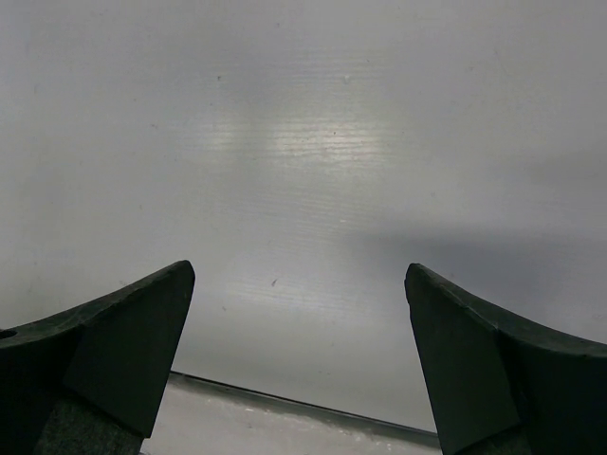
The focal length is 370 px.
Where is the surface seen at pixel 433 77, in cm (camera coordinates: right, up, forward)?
(8.6, 10.4, 26.1)

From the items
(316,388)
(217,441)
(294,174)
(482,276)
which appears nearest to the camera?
(482,276)

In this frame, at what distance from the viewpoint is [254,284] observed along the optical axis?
32.7cm

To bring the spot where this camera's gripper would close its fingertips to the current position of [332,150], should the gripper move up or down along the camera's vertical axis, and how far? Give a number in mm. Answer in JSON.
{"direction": "up", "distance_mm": 77}

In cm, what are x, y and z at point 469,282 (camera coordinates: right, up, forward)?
(11.7, -4.3, 27.6)

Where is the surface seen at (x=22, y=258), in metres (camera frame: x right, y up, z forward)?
(-0.319, -0.037, 0.405)

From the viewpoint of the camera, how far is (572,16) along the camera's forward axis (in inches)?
9.16

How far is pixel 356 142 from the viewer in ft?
0.928

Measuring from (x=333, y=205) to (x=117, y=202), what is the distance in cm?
21.3

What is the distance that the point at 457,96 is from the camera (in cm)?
25.8

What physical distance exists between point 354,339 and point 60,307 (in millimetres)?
323

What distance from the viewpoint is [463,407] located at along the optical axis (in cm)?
9.1

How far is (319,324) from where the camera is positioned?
12.44 inches

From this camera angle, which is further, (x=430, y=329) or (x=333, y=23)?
(x=333, y=23)

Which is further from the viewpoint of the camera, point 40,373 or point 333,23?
point 333,23

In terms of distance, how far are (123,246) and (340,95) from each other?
251 millimetres

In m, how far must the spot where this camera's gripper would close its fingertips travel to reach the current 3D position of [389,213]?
0.153

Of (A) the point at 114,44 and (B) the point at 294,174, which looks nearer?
(B) the point at 294,174

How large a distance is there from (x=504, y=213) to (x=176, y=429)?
0.364 metres

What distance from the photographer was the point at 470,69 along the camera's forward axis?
25.3 cm

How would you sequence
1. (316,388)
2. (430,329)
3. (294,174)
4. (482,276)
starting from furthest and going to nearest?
1. (316,388)
2. (294,174)
3. (482,276)
4. (430,329)

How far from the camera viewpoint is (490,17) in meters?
0.245

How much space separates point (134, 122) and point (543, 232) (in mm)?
347

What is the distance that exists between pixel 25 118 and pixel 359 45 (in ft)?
1.119

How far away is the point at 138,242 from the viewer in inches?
14.03

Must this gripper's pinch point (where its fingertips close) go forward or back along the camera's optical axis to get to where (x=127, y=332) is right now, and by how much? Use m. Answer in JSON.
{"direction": "back", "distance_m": 0.049}

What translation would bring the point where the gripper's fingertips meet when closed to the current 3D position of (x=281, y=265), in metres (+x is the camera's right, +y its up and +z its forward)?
(-0.020, -0.016, 0.168)
